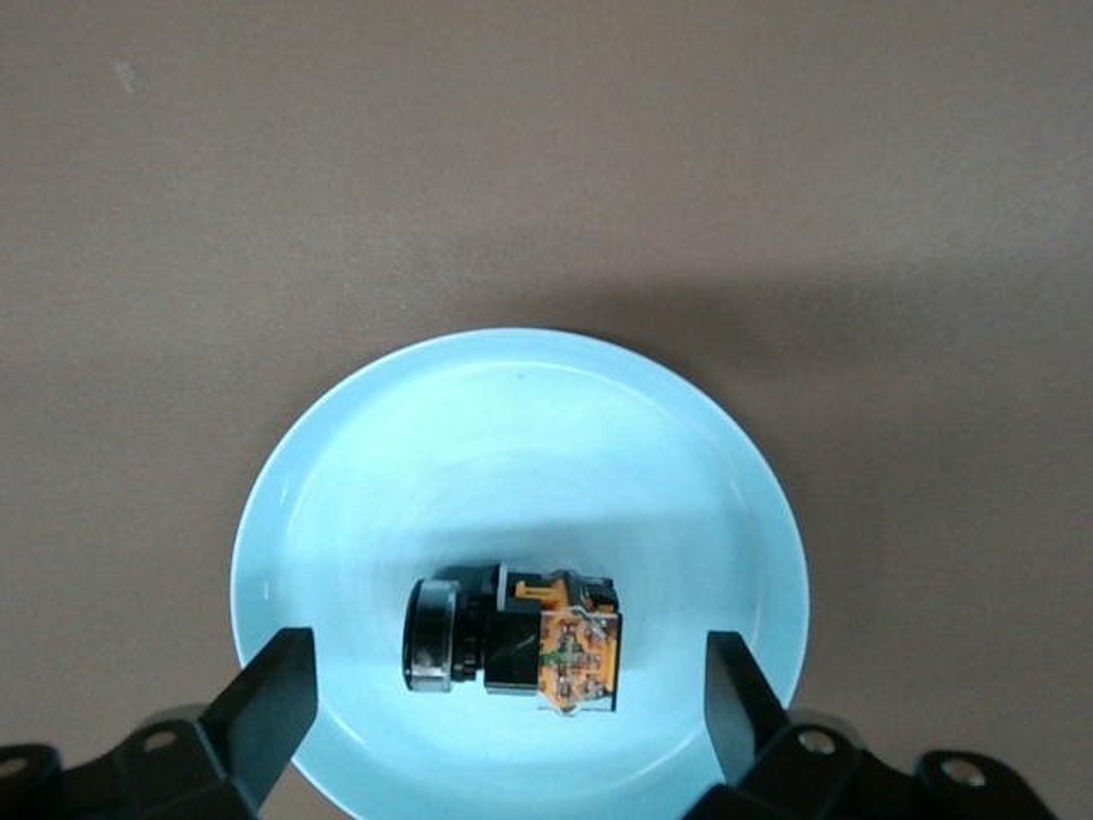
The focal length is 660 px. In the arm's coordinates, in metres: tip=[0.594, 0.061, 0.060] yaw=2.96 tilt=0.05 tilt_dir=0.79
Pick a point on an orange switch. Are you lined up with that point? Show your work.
Orange switch: pixel (514, 641)
Going straight down, the gripper lands at: (522, 600)
Error right in the image ~ -0.002 m
Error up in the image ~ -0.012 m
Image right, in the arm's axes = (cos(yaw), sin(yaw)) = (cos(2.96), sin(2.96)) = (-0.984, 0.181)
Image up, in the arm's axes = (-sin(yaw), cos(yaw)) = (-0.181, -0.984)
Move = error right * image right + error up * image up = -0.002 * (-0.984, 0.181) + (-0.012) * (-0.181, -0.984) = (0.004, 0.011) m
Goal = tip + move = (0.594, 0.061) + (0.004, 0.011) = (0.598, 0.072) m
Distance to move = sqrt(0.004**2 + 0.011**2) = 0.012 m
Lined up (within 0.02 m)? 0.012 < 0.02, so yes
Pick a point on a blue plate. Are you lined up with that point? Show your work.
Blue plate: pixel (514, 429)
Going straight down, the gripper lands at: (522, 600)
Error right in the image ~ -0.003 m
Error up in the image ~ 0.050 m
Image right, in the arm's axes = (cos(yaw), sin(yaw)) = (cos(2.96), sin(2.96)) = (-0.984, 0.181)
Image up, in the arm's axes = (-sin(yaw), cos(yaw)) = (-0.181, -0.984)
Move = error right * image right + error up * image up = -0.003 * (-0.984, 0.181) + 0.050 * (-0.181, -0.984) = (-0.006, -0.050) m
Goal = tip + move = (0.594, 0.061) + (-0.006, -0.050) = (0.588, 0.011) m
Distance to move = sqrt((-0.006)**2 + (-0.050)**2) = 0.050 m
Lined up (within 0.02 m)? 0.050 >= 0.02, so no
